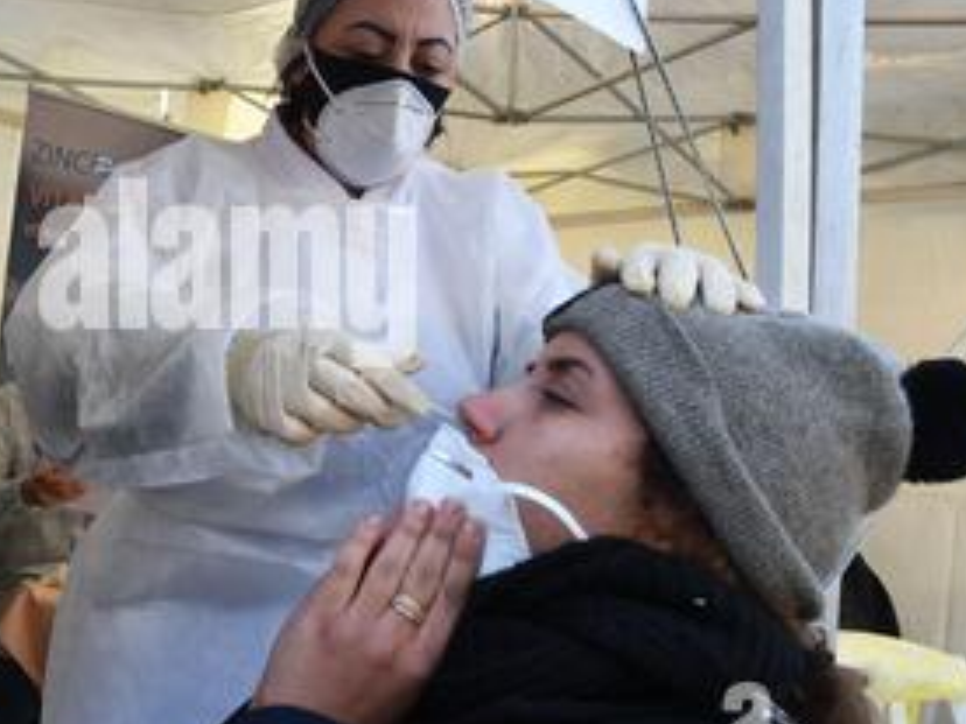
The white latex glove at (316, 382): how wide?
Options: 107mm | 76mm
107mm

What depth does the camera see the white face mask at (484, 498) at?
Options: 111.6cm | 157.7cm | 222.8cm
157.7cm

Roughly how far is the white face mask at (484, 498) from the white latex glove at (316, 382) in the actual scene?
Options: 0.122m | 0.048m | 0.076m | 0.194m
0.194m

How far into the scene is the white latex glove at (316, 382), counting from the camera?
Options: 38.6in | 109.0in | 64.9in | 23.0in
64.9in

